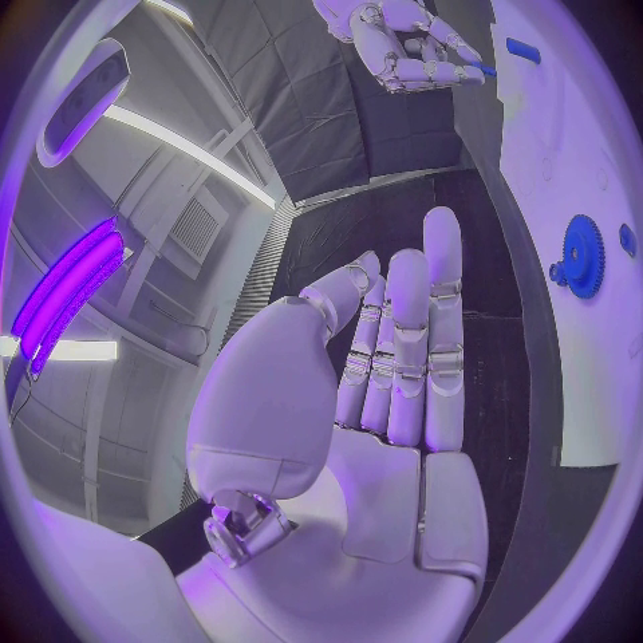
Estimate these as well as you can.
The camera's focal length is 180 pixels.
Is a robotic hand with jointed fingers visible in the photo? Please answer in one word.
Yes

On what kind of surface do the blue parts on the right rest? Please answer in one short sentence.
They rest on a pale, smooth tabletop.

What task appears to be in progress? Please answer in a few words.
Apparently handling blue parts at a table

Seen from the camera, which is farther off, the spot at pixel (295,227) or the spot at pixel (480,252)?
The spot at pixel (295,227).

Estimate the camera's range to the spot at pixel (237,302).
Roughly 1.30m.

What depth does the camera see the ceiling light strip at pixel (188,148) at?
Roughly 0.85m.

